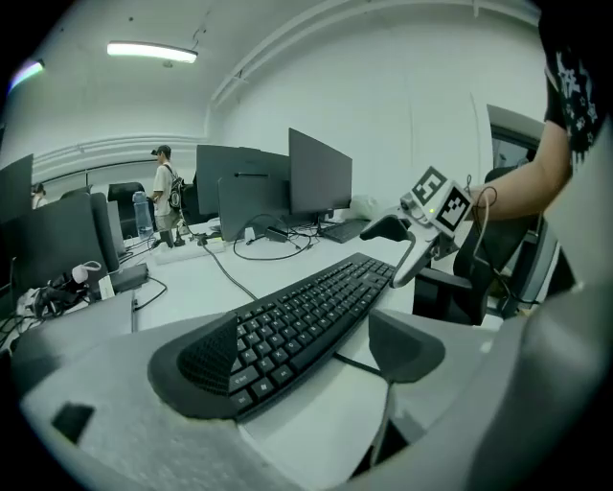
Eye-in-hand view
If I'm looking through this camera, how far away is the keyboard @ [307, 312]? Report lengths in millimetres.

~209 mm

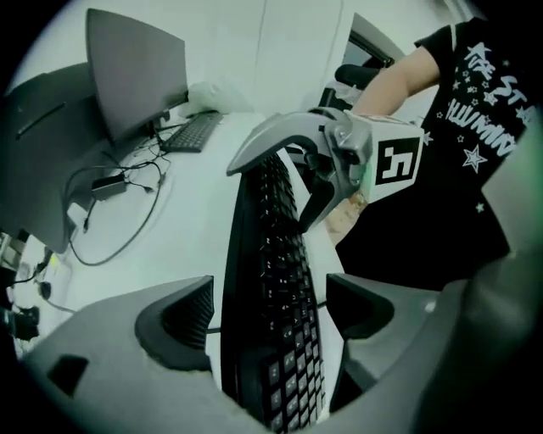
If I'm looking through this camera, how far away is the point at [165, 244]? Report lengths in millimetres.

~170 mm

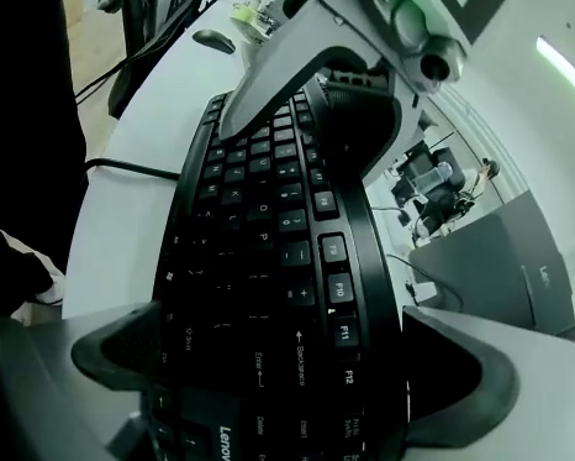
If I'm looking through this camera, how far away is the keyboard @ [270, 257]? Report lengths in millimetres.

~101 mm

